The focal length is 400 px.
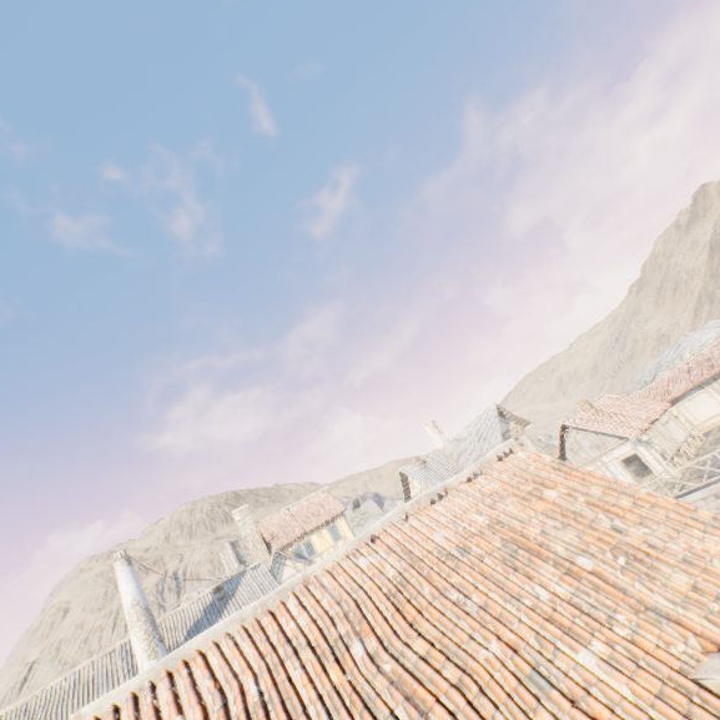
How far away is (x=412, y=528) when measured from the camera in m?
6.35

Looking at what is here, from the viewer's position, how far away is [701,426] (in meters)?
28.0

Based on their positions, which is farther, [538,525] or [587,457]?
[587,457]

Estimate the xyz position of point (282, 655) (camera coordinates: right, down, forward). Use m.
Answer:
(-0.93, 3.60, 4.74)

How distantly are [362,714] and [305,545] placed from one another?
31260 mm

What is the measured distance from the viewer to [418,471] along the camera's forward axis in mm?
32626

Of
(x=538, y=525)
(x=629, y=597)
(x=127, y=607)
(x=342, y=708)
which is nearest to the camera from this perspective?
(x=342, y=708)

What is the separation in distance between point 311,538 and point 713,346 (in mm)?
34242

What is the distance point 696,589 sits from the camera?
4.55 metres

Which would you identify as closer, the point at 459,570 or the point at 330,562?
the point at 459,570

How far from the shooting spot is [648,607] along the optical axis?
447 cm

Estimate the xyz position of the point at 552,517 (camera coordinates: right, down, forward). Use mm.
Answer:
(2998, 2466, 6082)

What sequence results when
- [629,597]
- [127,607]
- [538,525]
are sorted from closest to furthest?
1. [629,597]
2. [538,525]
3. [127,607]

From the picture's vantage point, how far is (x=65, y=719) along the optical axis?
54.6ft

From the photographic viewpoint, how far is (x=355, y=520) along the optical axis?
72.2m

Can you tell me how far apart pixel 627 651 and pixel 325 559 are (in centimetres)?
387

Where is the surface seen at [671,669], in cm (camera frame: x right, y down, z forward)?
(307, 305, 377)

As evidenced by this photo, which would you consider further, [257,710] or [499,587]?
[499,587]

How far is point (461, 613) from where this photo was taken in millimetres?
4772

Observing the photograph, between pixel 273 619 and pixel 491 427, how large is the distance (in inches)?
1118

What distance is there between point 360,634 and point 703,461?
2610 cm

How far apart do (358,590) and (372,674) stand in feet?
3.75

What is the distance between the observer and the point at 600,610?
4.51 metres
